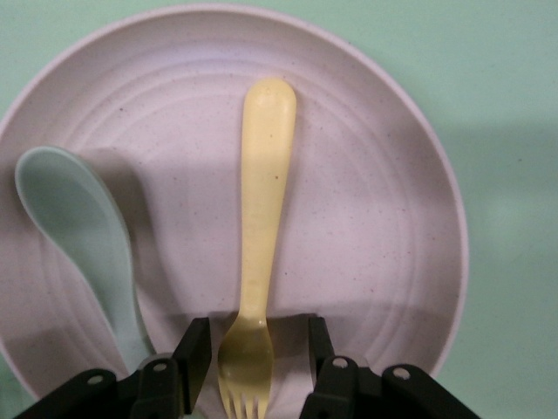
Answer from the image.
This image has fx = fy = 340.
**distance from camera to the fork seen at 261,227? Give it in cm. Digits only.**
14.2

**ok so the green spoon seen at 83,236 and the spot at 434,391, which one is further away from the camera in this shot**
green spoon seen at 83,236

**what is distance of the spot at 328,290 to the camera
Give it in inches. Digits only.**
6.1

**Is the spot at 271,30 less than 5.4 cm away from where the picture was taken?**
nope

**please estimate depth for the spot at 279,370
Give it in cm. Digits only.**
16.1

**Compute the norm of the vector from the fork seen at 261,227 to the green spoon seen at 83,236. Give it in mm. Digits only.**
77

